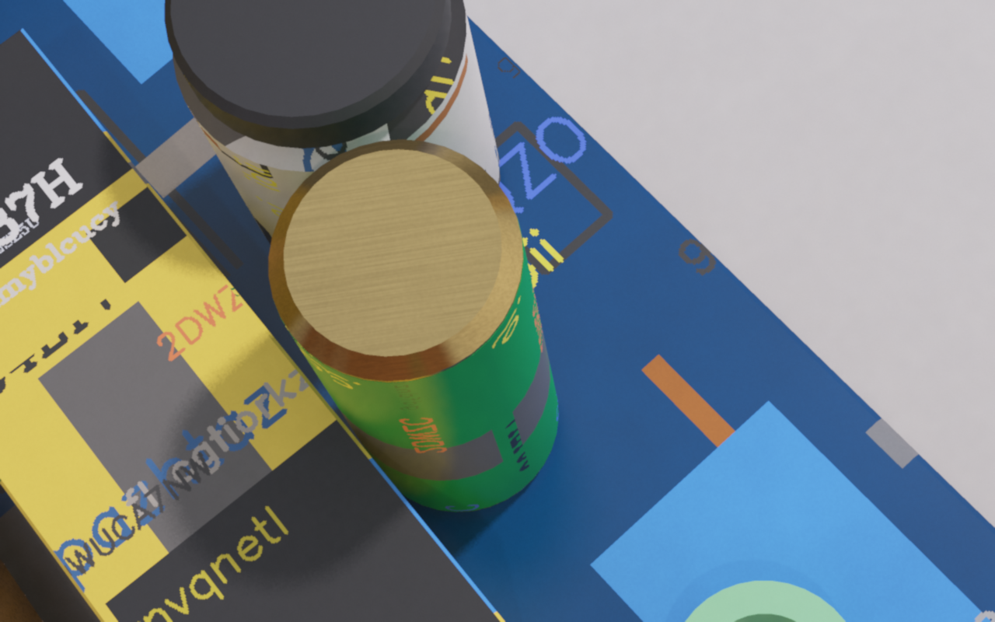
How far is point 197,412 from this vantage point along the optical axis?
42.9cm

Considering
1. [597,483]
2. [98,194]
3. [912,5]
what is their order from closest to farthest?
[98,194] → [597,483] → [912,5]

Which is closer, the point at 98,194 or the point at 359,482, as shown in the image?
the point at 359,482

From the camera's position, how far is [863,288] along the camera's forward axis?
136.5 centimetres

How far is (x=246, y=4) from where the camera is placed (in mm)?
416

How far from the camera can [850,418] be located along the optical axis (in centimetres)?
49.2

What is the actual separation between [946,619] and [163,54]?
10.82 inches

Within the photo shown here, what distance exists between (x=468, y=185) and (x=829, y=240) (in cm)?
103.4

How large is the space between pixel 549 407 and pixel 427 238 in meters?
0.103

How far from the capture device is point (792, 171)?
1.399 m

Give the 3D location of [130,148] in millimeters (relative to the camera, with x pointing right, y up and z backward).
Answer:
(-107, 47, -536)

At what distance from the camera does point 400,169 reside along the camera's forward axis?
38.0 cm

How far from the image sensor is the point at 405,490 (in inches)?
18.89

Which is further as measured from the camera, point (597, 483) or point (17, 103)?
point (597, 483)

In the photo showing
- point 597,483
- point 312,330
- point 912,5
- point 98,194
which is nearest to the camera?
point 312,330

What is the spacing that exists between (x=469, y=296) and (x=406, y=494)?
0.128m

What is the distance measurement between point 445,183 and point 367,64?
4.5cm

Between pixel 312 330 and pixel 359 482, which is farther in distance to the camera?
pixel 359 482

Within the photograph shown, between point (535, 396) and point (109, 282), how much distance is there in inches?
4.17

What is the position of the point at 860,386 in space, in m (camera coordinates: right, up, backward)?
(0.265, -0.055, -1.342)

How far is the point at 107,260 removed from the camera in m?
0.444

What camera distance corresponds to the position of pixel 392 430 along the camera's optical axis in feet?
1.344

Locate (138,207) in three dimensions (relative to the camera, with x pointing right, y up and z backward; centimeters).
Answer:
(-8.7, 2.5, -44.7)
